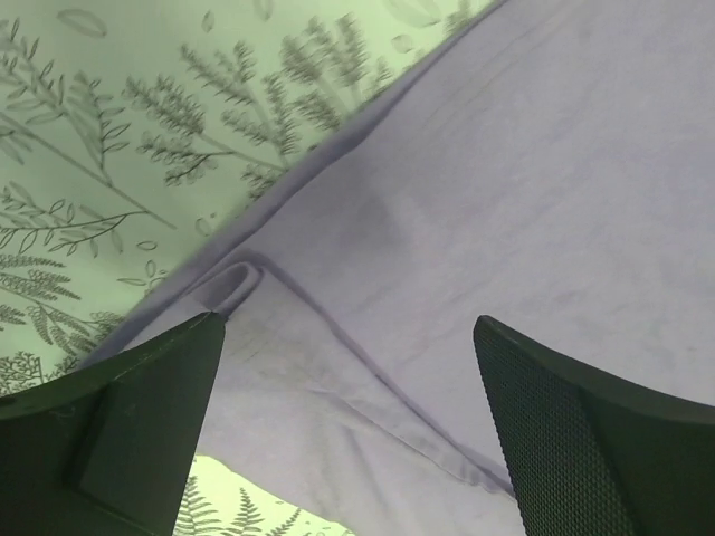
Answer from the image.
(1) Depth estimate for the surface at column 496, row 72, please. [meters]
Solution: ~0.160 m.
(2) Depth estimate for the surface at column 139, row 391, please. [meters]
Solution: ~0.094 m.
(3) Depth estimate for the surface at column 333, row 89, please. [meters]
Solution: ~0.148 m.
